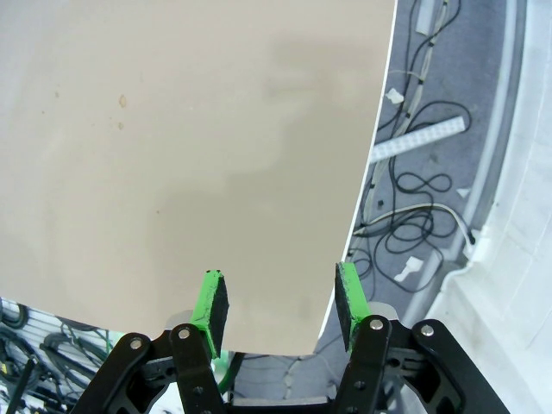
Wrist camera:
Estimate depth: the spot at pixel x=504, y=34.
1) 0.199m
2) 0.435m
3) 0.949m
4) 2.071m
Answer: 3) 0.949m
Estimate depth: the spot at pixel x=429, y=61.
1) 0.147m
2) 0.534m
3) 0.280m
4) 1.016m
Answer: 4) 1.016m
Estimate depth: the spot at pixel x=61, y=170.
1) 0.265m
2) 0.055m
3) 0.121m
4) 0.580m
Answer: 1) 0.265m
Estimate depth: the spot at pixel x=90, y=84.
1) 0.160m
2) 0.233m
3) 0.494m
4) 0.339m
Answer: 2) 0.233m
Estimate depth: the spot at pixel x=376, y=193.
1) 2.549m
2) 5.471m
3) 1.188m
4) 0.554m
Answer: 3) 1.188m
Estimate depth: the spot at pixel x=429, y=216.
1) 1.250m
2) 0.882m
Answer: 1) 1.250m
